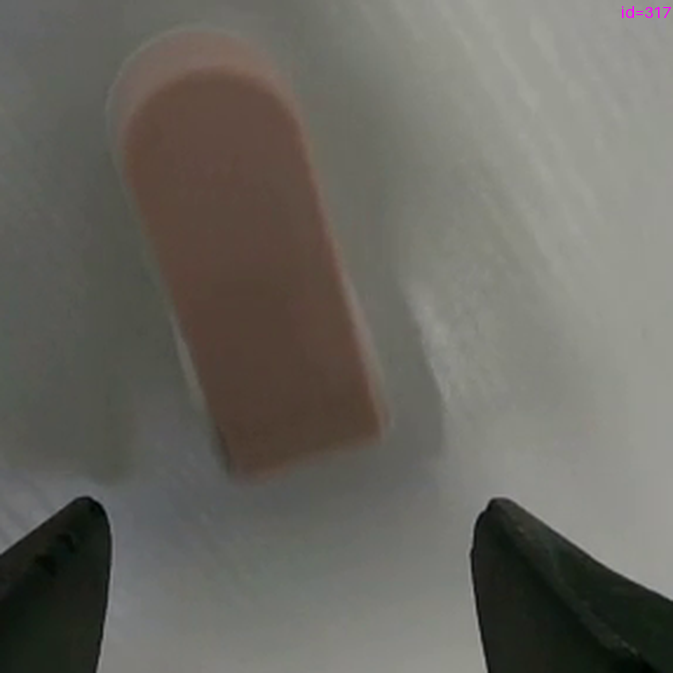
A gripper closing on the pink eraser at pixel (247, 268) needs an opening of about 2.1 centimeters.
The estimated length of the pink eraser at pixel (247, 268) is 6.3 centimeters.
